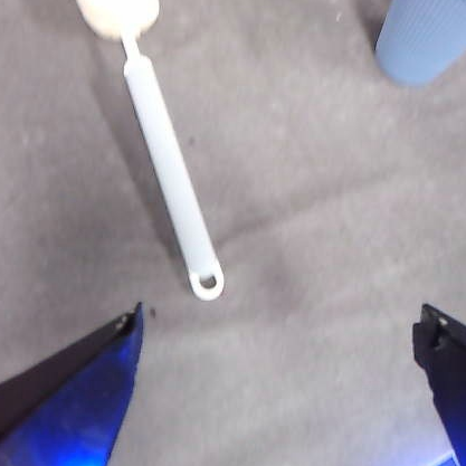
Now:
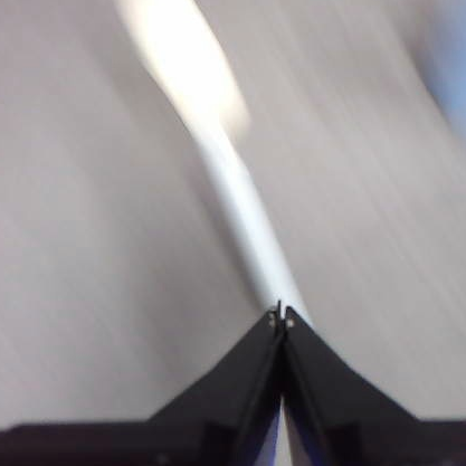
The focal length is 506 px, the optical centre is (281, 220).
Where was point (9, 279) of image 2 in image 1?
out of view
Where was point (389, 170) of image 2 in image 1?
[320, 105]
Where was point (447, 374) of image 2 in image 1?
[357, 315]
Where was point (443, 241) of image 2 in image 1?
[366, 184]
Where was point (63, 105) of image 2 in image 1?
out of view
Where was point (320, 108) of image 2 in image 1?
[252, 30]
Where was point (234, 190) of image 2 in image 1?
[150, 110]
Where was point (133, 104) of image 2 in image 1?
out of view
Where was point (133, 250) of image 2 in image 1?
[29, 167]
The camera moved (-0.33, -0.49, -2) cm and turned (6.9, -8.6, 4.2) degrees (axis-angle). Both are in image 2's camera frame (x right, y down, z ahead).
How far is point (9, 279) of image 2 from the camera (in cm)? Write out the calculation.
In image 1: out of view, so can't triangulate
Estimated depth ≈ 34.8 cm
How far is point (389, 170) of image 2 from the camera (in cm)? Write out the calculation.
In image 1: (320, 105)
Lens distortion: small
Without the rotation = (320, 105) rotated by (-6.9, 8.6, -4.2) degrees = (390, 161)
Parallax in y = 161 - 170 = -9 px, too small to triangulate
Estimated depth ≈ 40.4 cm
